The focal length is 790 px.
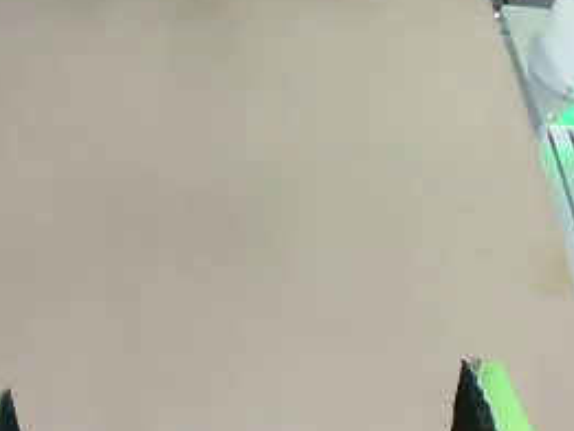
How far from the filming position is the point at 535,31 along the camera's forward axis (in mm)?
1042

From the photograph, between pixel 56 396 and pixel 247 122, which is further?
pixel 247 122

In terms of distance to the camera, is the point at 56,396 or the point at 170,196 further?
the point at 170,196

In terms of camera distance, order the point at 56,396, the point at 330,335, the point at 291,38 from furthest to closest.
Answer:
the point at 291,38
the point at 330,335
the point at 56,396

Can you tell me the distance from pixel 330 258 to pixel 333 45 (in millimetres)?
264

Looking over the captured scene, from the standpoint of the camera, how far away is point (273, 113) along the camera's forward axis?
70.4 cm

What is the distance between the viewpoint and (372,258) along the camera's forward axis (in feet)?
2.00

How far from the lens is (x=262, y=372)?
53.7 centimetres

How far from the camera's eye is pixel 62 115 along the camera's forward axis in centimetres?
67.3

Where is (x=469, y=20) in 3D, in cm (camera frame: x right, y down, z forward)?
(20.1, -20.8, 83.1)

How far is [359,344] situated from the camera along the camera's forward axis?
0.56 m

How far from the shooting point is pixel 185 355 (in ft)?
1.76

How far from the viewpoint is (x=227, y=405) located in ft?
1.70

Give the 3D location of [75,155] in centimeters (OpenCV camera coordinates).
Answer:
(-17.5, -5.0, 64.4)

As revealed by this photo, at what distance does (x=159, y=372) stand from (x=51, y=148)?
0.23m

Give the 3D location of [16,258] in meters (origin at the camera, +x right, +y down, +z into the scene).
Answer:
(-0.202, 0.033, 0.571)

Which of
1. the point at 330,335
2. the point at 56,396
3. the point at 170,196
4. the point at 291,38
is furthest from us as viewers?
the point at 291,38

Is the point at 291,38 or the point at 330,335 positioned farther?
the point at 291,38

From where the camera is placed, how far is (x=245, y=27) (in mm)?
781

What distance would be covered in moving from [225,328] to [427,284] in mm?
160

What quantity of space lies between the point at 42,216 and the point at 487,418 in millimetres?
529

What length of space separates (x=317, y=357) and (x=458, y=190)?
8.25 inches

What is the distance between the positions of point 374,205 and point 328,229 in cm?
4.8
